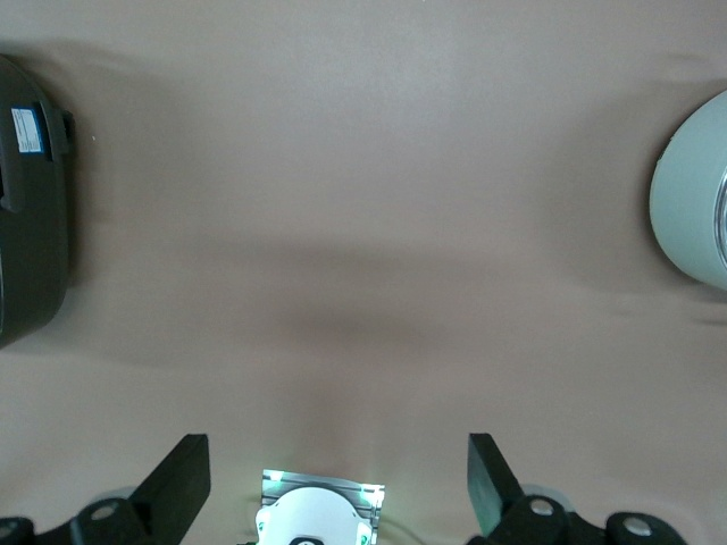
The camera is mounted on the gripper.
1. I need to know which of the spot at pixel 17,301 and the spot at pixel 556,493 is farther from the camera.
In this photo, of the spot at pixel 17,301 and the spot at pixel 556,493, the more distant one is the spot at pixel 556,493.
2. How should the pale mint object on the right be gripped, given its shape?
Gently, with a wide, steady grip
3. Tell which is farther away: the spot at pixel 375,474 or the spot at pixel 278,51.
Between the spot at pixel 278,51 and the spot at pixel 375,474, the one that lies farther from the camera is the spot at pixel 375,474.
4. If I'm looking through this camera, how far away is the spot at pixel 693,118?
The spot at pixel 693,118 has a depth from the camera of 494 millimeters.
5. Report the depth value at the black cooker seen at 28,227.
The estimated depth of the black cooker seen at 28,227 from the camera is 478 millimeters.
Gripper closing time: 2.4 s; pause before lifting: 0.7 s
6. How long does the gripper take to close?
2.4 s
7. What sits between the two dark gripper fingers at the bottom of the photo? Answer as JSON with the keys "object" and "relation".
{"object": "white rounded part with a silvery plate", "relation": "between the two gripper fingers"}
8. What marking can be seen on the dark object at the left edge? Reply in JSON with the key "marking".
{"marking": "a small white label with a blue edge"}
